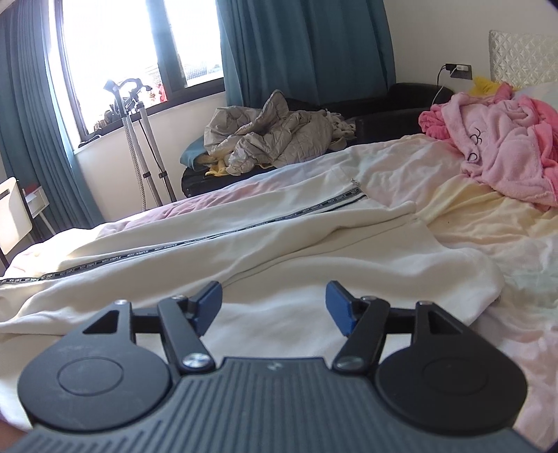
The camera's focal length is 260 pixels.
From where the camera sits, does the standing steamer pole at pixel (133, 139) lie nearer than the spot at (149, 60)?
Yes
For this image, determine the depth of the grey quilted jacket at pixel (272, 139). Measure in meters.
1.16 m
what is distance of the spot at (492, 284) to the camera
Measure in meters.
0.21 m
Which lies at the greater depth: the spot at (341, 101) or the spot at (353, 226)?
The spot at (341, 101)
Which is at less depth: the spot at (186, 278) or the spot at (202, 107)?
The spot at (186, 278)
If I drew a straight line from the spot at (202, 107) to the standing steamer pole at pixel (133, 139), how long would it be, in meters?
0.51 m
